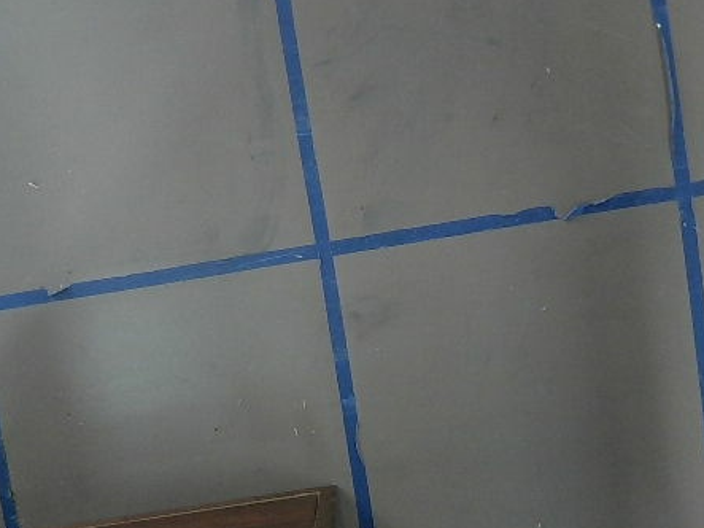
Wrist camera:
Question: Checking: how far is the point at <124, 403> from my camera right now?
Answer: Maybe 49.1 cm.

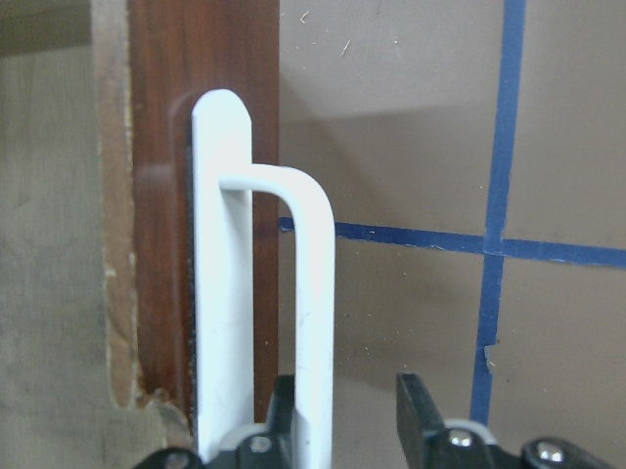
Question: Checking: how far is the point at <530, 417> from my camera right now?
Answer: Maybe 24.3 cm.

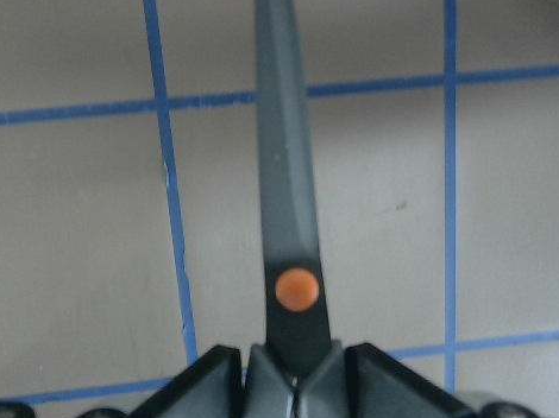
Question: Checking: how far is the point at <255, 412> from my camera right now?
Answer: Maybe 13.0 cm.

